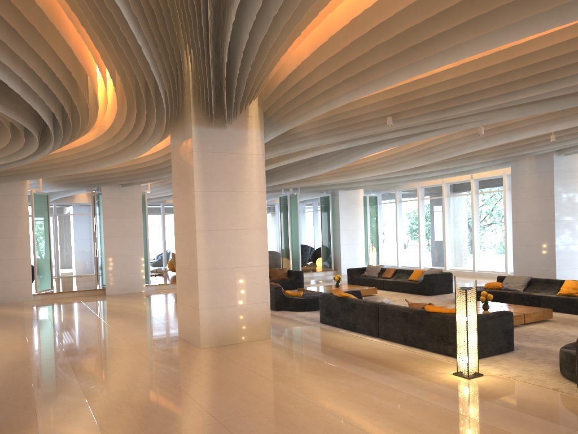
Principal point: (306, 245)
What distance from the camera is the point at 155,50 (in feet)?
16.6

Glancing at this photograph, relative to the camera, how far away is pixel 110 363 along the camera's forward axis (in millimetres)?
7203

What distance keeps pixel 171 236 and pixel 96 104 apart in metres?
16.5

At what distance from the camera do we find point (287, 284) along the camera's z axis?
51.3 ft

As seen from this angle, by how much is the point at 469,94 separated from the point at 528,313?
13.3 ft

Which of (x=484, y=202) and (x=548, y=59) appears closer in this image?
(x=548, y=59)

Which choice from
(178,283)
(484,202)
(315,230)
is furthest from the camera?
(315,230)

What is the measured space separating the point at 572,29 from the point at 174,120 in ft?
19.5

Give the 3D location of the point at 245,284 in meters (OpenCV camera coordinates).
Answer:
(-1.02, 0.64, 8.32)

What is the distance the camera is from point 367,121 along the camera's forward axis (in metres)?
8.69

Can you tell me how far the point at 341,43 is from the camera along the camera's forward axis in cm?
563

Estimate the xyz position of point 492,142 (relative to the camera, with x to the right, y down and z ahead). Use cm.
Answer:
(399, -222, 1072)

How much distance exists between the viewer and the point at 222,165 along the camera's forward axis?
811cm

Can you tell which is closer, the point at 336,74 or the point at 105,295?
the point at 336,74

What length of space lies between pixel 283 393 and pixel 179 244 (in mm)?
4076

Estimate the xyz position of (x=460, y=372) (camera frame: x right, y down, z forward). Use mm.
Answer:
(1870, 1537, 6079)

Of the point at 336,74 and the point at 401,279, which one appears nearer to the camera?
the point at 336,74

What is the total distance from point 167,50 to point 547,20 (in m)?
4.01

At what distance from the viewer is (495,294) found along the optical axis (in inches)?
445

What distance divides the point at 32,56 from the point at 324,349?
17.6 ft

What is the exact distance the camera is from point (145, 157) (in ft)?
43.6

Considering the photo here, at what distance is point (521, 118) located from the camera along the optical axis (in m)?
9.36

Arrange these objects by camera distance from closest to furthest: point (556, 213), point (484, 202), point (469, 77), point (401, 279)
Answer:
point (469, 77)
point (556, 213)
point (401, 279)
point (484, 202)
